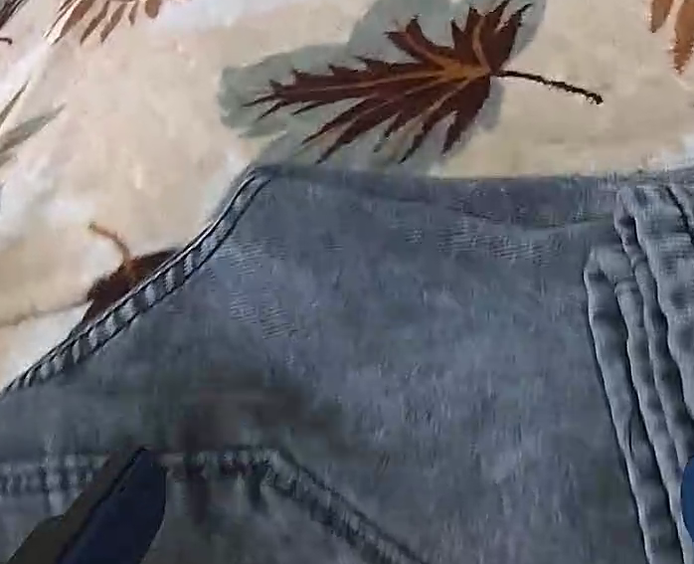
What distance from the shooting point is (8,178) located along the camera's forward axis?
27.5cm

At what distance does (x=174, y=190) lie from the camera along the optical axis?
0.780 ft

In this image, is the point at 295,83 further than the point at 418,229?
Yes

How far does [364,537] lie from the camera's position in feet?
0.46

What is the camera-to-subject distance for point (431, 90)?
229 mm

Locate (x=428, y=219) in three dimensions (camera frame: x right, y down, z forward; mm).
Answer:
(23, -18, 169)

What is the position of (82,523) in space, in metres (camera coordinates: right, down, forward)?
(-0.042, 0.037, 0.083)

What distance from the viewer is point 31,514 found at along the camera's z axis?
0.473 feet

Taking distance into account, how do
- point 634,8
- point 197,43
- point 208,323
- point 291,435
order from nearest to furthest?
point 291,435 < point 208,323 < point 634,8 < point 197,43

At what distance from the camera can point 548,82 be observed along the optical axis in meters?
0.22

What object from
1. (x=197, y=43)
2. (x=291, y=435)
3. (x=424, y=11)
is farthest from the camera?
(x=197, y=43)

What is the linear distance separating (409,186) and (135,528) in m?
0.12

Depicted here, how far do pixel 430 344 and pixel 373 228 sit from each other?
37mm

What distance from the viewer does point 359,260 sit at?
17.2cm

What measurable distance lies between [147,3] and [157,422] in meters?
0.27

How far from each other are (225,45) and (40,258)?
13.3cm

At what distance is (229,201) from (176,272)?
0.03 metres

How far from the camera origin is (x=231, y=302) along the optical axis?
7.21 inches

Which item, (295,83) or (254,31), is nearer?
(295,83)

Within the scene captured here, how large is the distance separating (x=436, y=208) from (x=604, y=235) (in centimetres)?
4.8

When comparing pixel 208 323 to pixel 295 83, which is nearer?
pixel 208 323

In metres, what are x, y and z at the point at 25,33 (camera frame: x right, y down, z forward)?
(-0.229, -0.170, 0.358)

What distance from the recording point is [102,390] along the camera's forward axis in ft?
0.57
